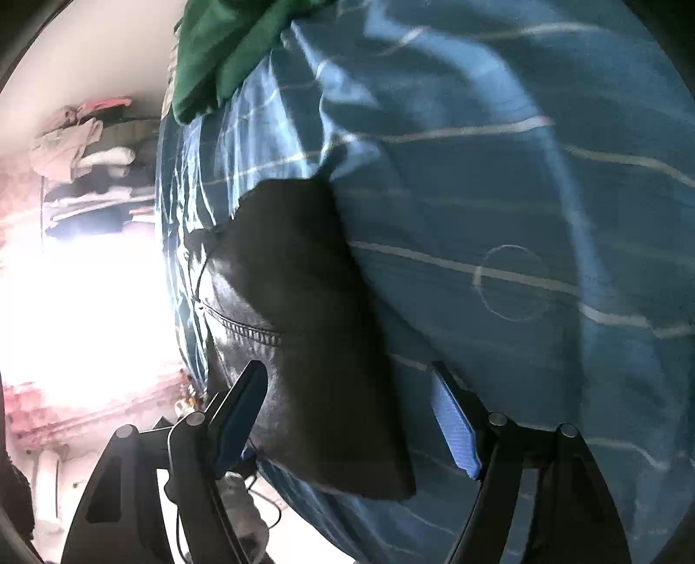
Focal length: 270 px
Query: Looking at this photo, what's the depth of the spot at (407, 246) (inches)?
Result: Close to 5.2 inches.
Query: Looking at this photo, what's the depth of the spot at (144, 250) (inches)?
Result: Close to 58.6 inches.
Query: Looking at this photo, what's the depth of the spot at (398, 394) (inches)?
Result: Close to 5.9 inches.
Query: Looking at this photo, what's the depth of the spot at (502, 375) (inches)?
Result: Close to 4.1 inches.
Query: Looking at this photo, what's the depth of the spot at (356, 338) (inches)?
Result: Close to 5.5 inches.
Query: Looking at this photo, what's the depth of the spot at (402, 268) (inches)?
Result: Close to 5.3 inches.
